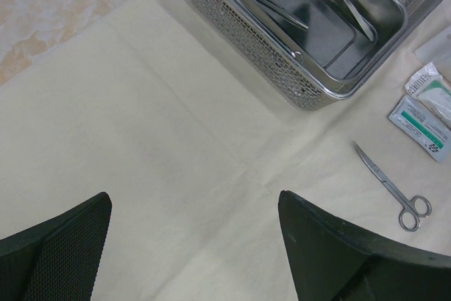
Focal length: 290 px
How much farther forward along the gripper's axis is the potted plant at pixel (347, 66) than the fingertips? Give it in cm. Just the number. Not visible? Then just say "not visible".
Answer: not visible
